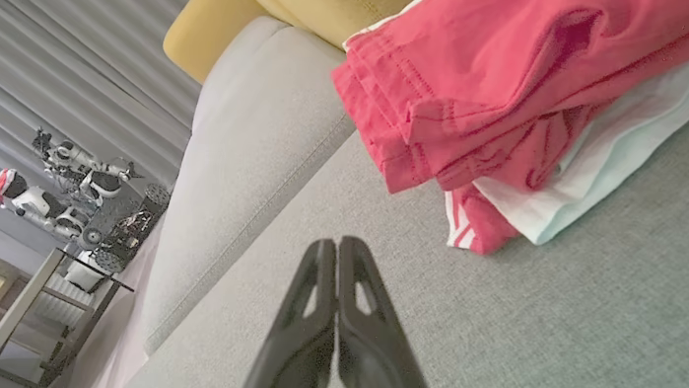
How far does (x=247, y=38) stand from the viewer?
2.226 meters

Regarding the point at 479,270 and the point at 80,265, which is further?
the point at 80,265

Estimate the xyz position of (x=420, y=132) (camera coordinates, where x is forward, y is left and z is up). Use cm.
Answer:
(19.3, -3.0, 2.4)

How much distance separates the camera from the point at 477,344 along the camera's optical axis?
197 mm

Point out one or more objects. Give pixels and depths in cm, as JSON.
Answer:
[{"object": "garment", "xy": [587, 47], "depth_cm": 16.9}]

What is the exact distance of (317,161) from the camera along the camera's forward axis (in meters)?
0.658

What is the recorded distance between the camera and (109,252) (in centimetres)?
330.6

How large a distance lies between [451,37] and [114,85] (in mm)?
3849

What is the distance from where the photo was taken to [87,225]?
10.946ft

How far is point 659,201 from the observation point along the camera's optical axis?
0.586ft

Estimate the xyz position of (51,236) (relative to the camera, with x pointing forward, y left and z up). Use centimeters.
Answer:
(366.0, 225.5, -32.6)

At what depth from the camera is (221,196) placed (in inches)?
29.71

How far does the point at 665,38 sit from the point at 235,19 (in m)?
2.843

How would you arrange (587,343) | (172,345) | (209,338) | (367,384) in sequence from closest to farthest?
(367,384)
(587,343)
(209,338)
(172,345)

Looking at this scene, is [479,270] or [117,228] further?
[117,228]

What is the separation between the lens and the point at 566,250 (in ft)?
0.637

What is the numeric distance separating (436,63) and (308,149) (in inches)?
17.75

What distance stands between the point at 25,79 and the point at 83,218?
3.510ft
